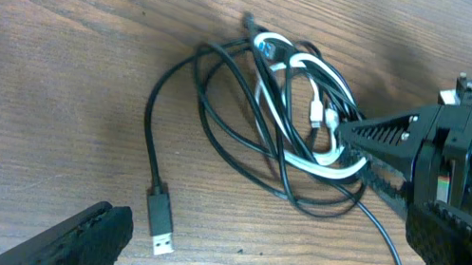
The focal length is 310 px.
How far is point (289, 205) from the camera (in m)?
0.258
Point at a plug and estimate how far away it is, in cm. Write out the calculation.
Position in the image: (158, 200)
Opposite edges: (157, 193), (163, 252)
Size in the image = √((163 − 157)² + (252 − 193)²) = 59 px
Actual size ≈ 4.1 cm
Depth = focal length × actual size ÷ size in the image = 310 × 4.1 ÷ 59 = 21.5 cm
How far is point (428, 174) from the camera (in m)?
0.187
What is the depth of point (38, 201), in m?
0.190
